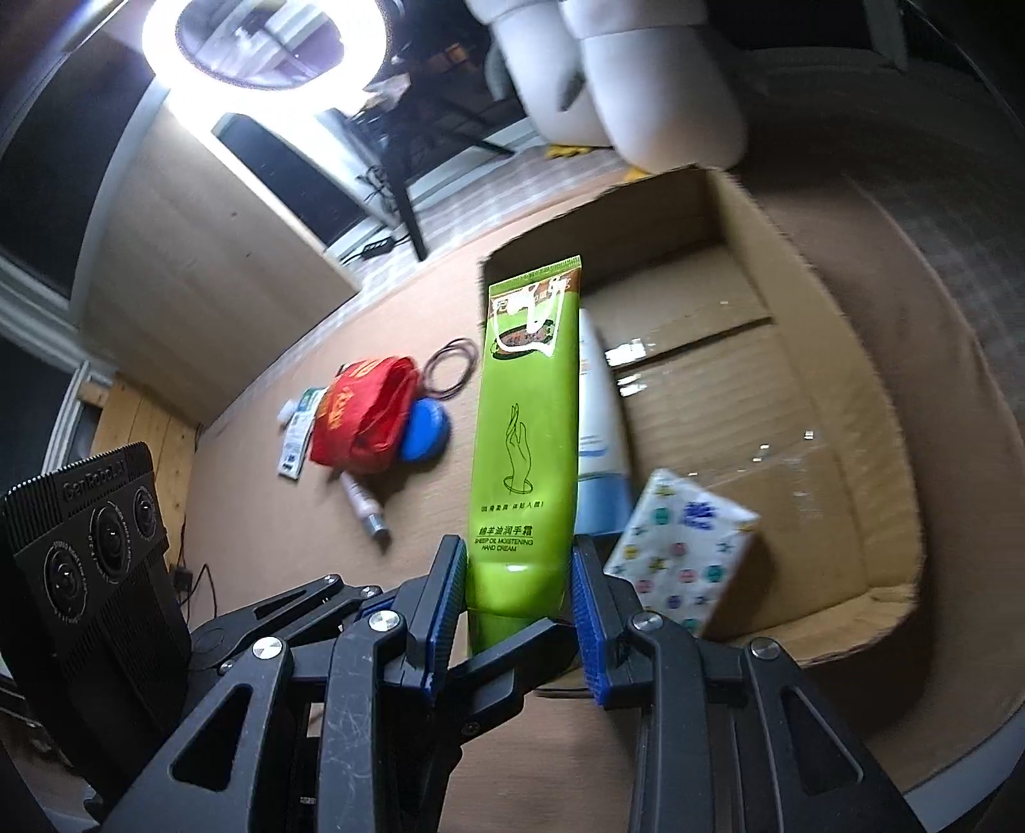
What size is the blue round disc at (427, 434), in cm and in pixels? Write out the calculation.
Physical span ≈ 4.9 cm
Edge pixels: (419, 463), (437, 401)
Apparent span = sqrt((437 - 419)^2 + (463 - 401)^2) = 65 px
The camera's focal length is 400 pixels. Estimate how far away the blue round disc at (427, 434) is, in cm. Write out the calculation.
Distance from the camera = focal length * physical span / apparent span = 400 * 4.9 / 65 = 30.2 cm
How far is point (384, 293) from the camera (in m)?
0.43
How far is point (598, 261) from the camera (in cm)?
25.0
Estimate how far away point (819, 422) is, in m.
0.16
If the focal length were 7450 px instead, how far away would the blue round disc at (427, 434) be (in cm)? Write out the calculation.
Distance from the camera = focal length * physical span / apparent span = 7450 * 4.9 / 65 = 561.6 cm
